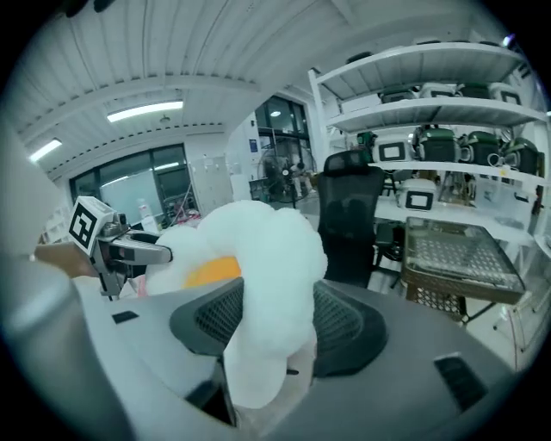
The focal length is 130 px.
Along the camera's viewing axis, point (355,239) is 0.90 m out.
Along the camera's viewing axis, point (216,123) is 3.12 m out.
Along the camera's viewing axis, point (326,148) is 1.02 m out.
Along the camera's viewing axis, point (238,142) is 3.74 m out.
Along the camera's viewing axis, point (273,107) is 4.80 m out.
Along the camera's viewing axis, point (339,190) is 0.95 m out.
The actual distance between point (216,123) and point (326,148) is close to 3.71 m.
